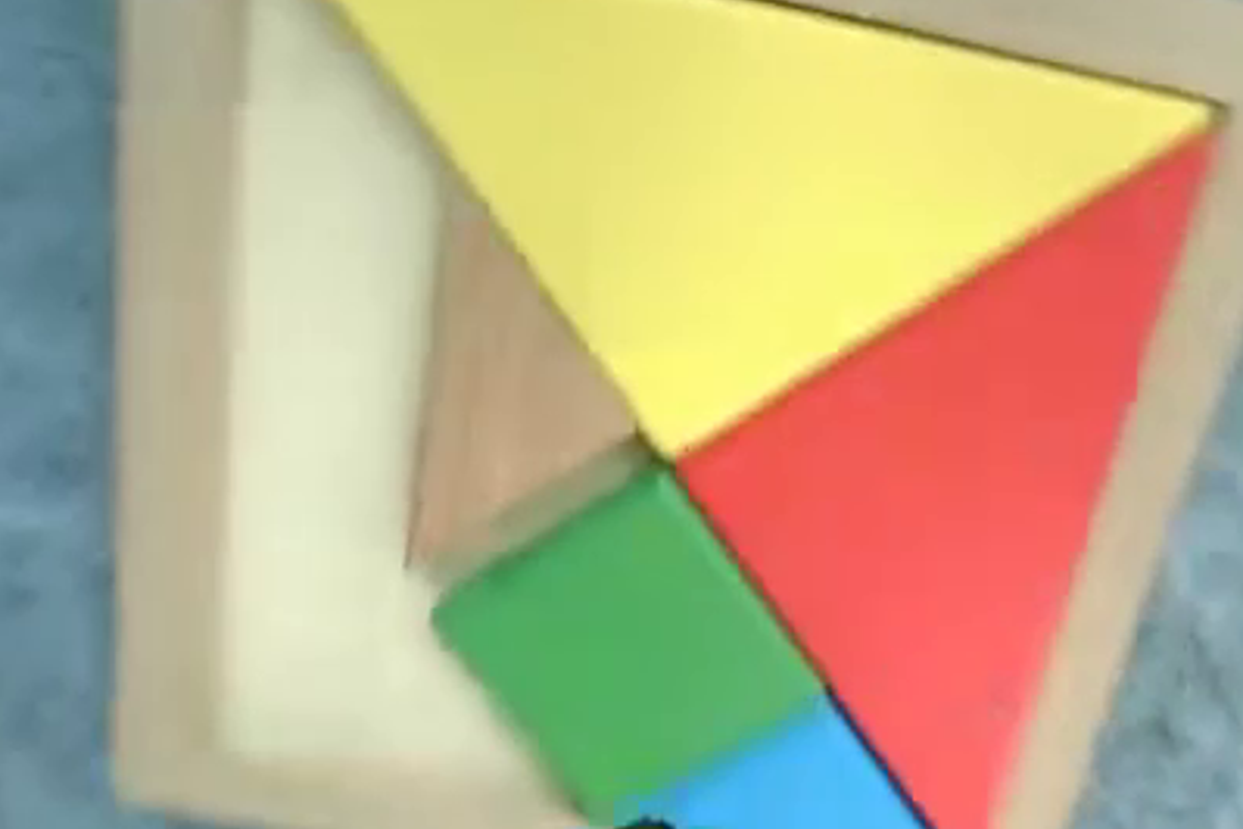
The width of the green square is 1.4 in.
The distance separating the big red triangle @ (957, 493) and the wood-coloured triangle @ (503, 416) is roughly 2.1 in.
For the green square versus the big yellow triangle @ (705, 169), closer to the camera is the big yellow triangle.
